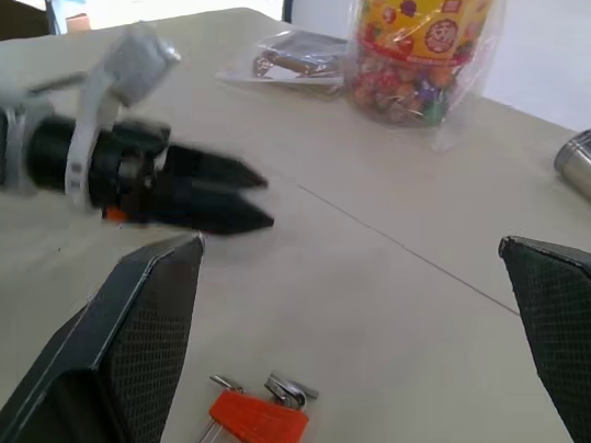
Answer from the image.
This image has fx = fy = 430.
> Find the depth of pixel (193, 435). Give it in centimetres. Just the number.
21.6
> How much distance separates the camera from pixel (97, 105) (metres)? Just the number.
0.241
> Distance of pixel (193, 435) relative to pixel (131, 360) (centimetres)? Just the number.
17.7
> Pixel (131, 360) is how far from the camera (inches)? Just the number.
2.5
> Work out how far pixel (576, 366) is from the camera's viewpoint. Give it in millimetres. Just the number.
74
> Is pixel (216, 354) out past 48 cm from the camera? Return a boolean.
False
